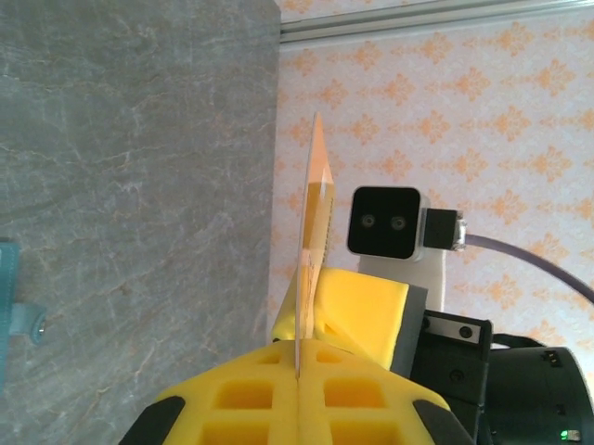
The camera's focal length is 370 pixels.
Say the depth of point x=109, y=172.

0.327 meters

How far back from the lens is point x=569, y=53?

0.576 meters

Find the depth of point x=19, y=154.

0.253 meters

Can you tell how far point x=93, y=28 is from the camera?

0.304 meters

